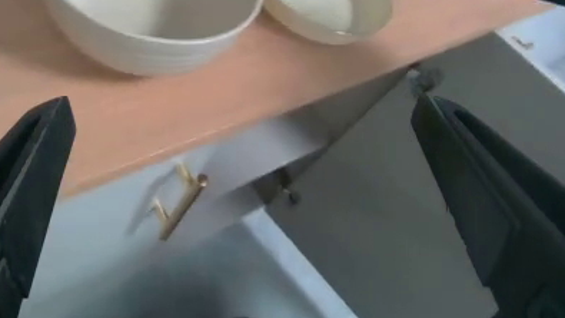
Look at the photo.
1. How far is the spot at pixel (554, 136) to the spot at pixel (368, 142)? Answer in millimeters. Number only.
260
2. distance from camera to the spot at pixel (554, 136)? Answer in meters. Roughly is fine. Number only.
0.59
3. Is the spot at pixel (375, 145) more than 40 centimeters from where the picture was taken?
Yes.
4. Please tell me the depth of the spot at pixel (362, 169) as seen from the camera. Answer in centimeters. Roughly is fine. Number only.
82
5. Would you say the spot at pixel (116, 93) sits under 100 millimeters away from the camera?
No.
